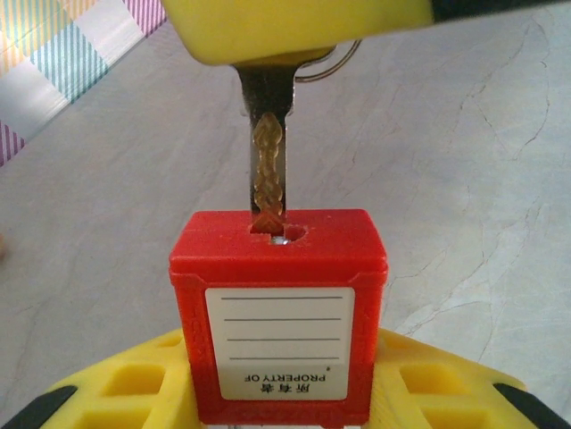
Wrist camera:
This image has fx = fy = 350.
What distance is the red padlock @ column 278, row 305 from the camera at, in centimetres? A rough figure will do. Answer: approx. 6 cm
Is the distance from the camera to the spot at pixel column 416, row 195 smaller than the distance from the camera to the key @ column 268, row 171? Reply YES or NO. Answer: NO
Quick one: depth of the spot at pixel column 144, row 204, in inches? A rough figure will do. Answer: approx. 15 in
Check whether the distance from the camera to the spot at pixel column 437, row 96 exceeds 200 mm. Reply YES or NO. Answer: YES
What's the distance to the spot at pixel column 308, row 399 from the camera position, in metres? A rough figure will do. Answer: approx. 0.07 m
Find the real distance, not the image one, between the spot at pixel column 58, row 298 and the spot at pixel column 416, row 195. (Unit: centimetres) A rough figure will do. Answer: approx. 34 cm
